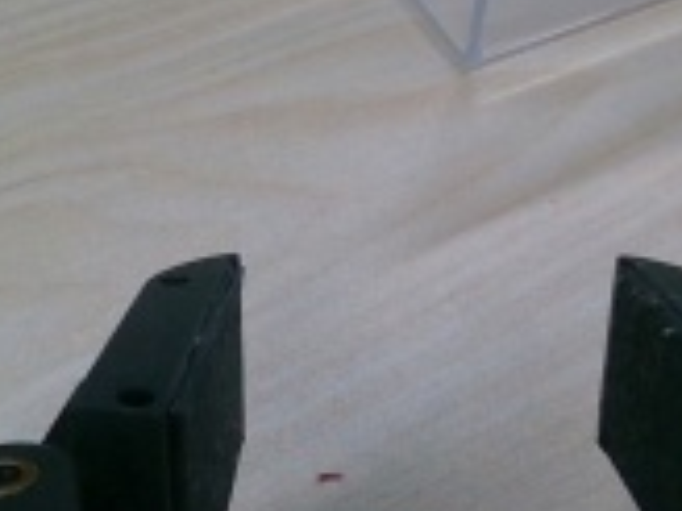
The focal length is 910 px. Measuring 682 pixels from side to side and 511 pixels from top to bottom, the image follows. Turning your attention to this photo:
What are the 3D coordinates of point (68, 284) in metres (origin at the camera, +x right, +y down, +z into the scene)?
(-0.044, 0.005, 0.147)

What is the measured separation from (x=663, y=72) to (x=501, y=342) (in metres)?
0.07

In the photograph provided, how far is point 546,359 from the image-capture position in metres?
0.14

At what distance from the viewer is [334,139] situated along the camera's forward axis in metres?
0.17

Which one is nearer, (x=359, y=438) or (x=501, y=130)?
(x=359, y=438)

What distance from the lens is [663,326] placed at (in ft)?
0.25

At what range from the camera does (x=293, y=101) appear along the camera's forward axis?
0.17 m

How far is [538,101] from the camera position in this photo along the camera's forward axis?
0.17 meters

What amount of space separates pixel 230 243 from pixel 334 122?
0.105ft

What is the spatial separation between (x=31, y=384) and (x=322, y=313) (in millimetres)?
46

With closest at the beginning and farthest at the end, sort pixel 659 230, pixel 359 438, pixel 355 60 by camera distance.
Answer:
pixel 359 438 < pixel 659 230 < pixel 355 60

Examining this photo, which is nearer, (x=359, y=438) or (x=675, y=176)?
(x=359, y=438)

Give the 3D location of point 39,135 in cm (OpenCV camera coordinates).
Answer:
(-5.4, -2.1, 16.5)

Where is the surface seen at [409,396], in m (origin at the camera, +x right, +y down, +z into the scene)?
(0.010, 0.022, 0.135)

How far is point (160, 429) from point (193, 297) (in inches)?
0.87

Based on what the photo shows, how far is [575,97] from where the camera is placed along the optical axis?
0.17 meters

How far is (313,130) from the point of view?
166 mm

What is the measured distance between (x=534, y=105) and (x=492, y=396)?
0.06 metres

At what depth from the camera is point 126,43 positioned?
0.18 m

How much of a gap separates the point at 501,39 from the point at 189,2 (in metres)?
0.06

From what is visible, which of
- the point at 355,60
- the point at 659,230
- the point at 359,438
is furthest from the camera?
the point at 355,60

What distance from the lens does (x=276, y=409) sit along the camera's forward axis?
134 millimetres

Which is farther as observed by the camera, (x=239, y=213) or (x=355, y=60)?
(x=355, y=60)
